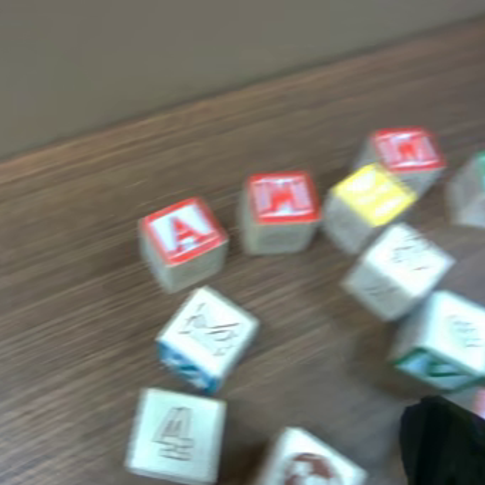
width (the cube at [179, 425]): 3 centimeters
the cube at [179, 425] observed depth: 17 centimeters
